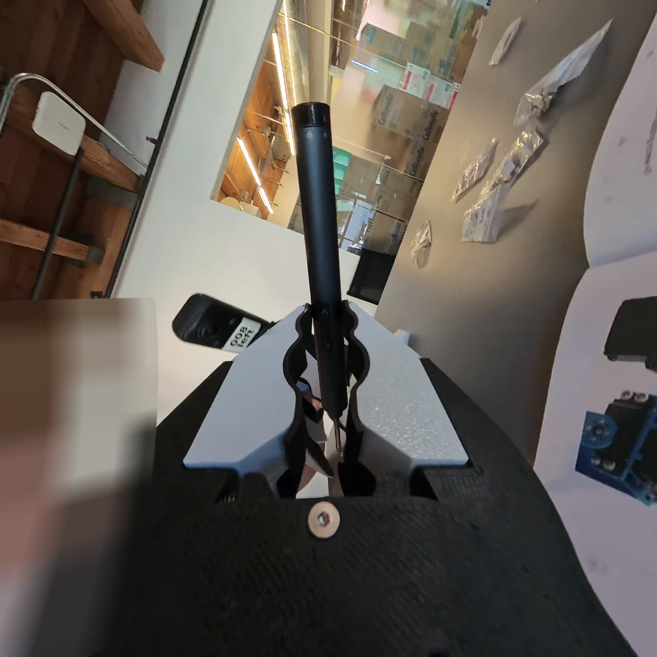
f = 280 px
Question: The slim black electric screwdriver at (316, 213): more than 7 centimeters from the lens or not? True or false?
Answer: True

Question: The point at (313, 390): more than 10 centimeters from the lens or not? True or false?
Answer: True

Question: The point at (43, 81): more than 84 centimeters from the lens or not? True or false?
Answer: True

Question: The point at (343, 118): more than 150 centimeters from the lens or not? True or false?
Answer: True

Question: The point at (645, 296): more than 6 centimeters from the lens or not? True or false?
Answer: True

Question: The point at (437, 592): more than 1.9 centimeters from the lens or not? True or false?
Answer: True

